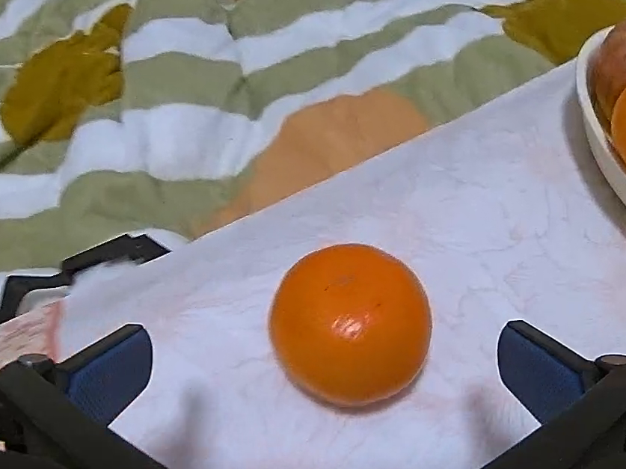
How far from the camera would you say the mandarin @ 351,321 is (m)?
0.180

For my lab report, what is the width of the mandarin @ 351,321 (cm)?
5.8

